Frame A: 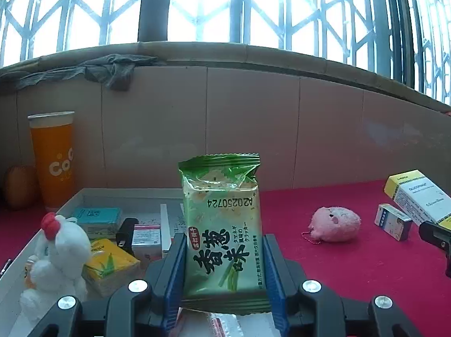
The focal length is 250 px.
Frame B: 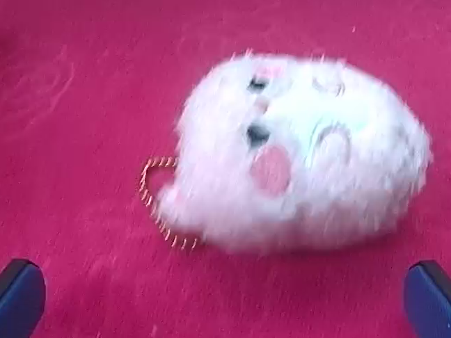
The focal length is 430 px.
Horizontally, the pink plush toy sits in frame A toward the right.
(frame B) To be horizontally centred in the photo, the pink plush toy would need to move left.
